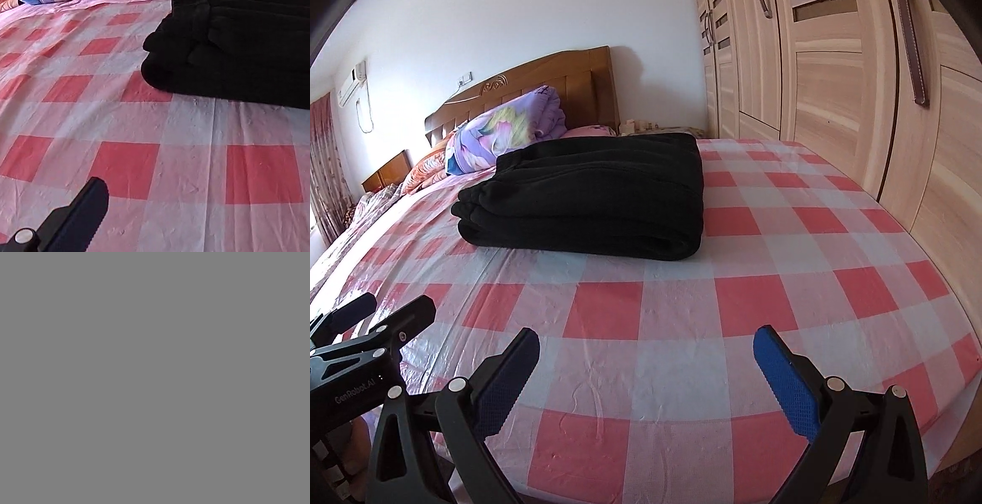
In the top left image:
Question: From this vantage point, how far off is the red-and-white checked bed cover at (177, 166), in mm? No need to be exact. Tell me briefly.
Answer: Looks like 214 mm.

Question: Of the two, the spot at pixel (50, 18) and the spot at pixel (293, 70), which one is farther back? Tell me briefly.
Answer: It's the spot at pixel (50, 18).

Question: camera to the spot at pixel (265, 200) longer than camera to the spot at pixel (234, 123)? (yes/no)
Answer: no

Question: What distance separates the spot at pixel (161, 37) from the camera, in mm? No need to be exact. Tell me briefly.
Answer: The camera is 262 mm from the spot at pixel (161, 37).

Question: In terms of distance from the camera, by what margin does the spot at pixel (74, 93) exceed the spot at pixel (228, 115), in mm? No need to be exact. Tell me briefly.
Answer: Looks like 75 mm.

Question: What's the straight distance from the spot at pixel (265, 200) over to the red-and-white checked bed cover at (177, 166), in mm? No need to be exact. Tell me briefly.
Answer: I get 75 mm.

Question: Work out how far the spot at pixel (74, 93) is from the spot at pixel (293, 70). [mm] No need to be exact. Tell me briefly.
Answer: My estimate is 248 mm.

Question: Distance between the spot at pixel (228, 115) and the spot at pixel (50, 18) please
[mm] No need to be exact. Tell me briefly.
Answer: Around 541 mm, point to point.

